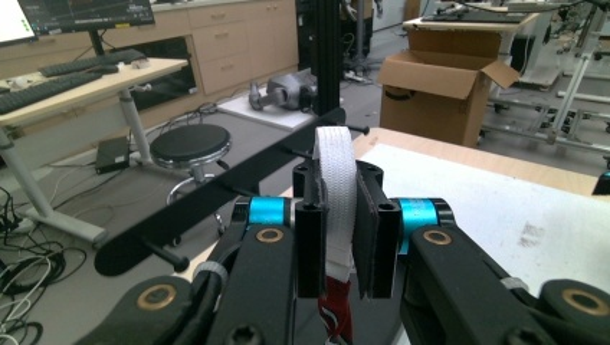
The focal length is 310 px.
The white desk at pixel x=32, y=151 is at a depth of 1369mm.
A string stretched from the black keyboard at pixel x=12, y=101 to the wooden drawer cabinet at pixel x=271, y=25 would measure 2577mm.
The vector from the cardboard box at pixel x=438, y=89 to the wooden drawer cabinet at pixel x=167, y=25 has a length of 2018mm.
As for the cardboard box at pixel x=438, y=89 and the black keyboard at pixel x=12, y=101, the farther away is the cardboard box.
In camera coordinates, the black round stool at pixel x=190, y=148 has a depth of 1194mm.
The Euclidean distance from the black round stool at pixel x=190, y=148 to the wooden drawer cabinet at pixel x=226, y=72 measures 1948mm.
